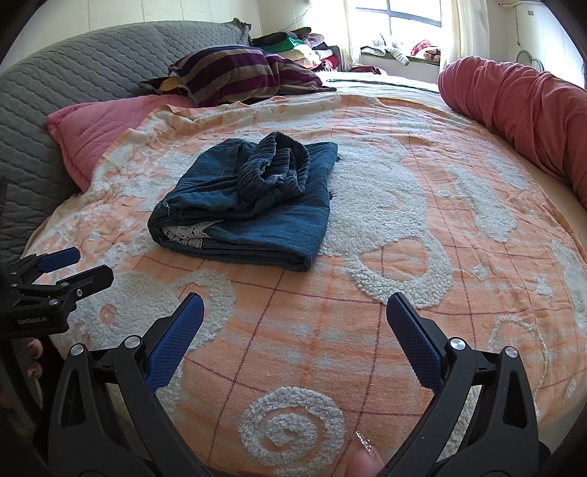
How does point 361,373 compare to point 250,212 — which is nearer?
point 361,373

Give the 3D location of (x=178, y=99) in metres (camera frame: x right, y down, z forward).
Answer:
(-0.389, -0.457, 0.598)

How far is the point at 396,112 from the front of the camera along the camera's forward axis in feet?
1.72

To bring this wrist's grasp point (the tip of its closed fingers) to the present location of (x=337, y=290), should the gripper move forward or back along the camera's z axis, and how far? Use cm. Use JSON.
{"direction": "forward", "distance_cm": 3.4}

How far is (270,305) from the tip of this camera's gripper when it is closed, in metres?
0.04

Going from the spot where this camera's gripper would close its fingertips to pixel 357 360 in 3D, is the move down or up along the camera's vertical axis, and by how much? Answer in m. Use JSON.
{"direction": "down", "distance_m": 0.043}

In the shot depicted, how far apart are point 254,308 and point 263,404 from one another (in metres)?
0.07

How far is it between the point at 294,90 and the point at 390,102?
367 mm

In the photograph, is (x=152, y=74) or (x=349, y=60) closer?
(x=152, y=74)

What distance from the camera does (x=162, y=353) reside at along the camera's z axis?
0.214 ft

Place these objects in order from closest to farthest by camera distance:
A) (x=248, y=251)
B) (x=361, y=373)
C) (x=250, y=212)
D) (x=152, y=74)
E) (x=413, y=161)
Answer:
(x=361, y=373), (x=248, y=251), (x=250, y=212), (x=413, y=161), (x=152, y=74)

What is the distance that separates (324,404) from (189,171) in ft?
0.92

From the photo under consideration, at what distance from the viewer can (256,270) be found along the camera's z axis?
18.8 cm

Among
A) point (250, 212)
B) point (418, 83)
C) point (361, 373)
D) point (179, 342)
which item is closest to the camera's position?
point (179, 342)

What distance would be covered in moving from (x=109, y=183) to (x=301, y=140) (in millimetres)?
441

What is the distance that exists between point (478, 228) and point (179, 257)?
0.34 meters

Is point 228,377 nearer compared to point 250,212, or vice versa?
point 228,377

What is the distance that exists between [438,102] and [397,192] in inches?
32.50

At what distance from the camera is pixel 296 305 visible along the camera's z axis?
0.519 feet

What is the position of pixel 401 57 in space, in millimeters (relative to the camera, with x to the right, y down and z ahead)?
(1278, -2084, 1816)

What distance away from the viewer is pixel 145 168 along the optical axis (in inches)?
16.73

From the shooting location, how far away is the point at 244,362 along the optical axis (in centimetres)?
12.9

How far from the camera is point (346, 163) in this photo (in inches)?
12.78

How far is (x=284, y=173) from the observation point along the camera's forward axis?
0.774 ft

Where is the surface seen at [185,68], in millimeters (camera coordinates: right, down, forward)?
(-369, -570, 555)

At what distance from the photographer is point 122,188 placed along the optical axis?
0.36m

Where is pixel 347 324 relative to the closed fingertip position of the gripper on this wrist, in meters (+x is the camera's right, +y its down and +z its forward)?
(0.036, 0.025, 0.012)
